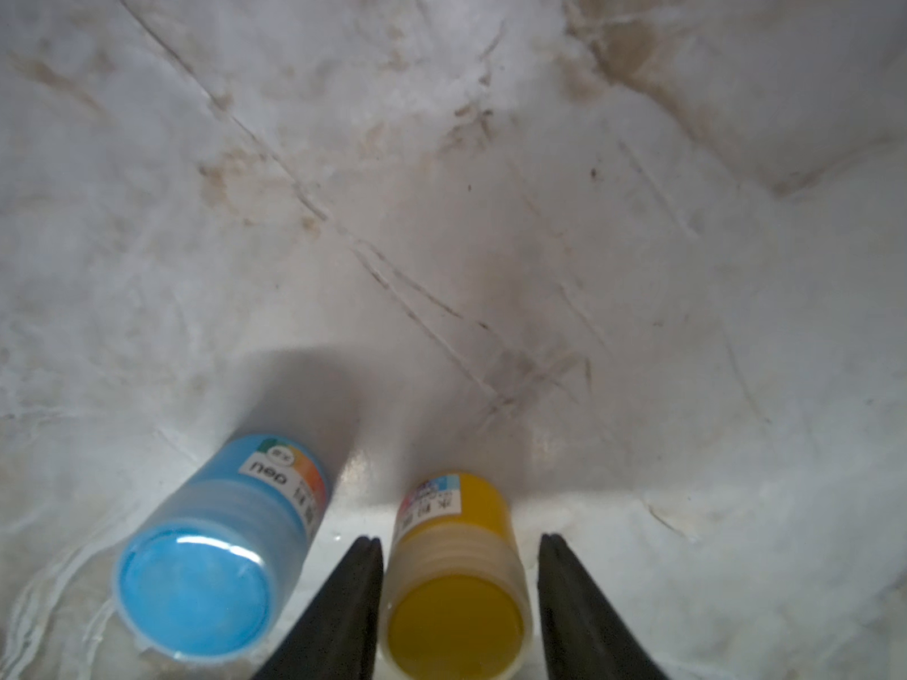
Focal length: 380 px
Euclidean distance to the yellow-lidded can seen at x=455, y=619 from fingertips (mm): 15
